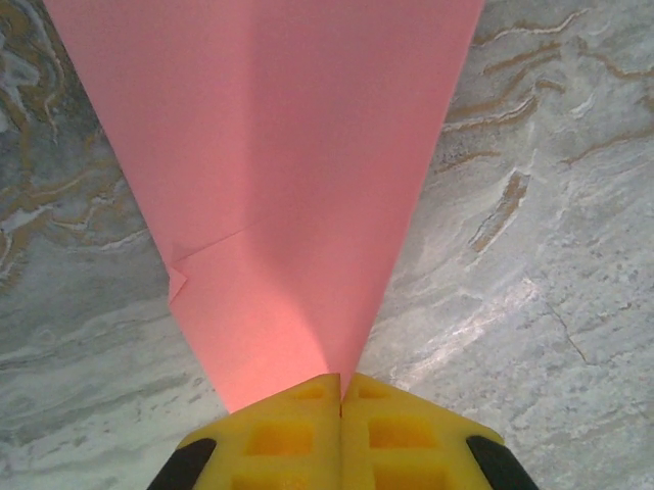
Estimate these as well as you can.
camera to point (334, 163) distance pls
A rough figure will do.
10 centimeters
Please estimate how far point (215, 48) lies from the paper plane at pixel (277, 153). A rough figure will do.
3 centimeters
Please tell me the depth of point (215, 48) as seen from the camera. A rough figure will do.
9 centimeters
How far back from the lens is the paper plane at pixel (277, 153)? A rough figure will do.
10 centimeters
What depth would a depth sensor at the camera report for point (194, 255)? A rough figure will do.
9 centimeters
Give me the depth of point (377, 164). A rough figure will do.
10 centimeters
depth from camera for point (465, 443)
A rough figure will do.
6 centimeters
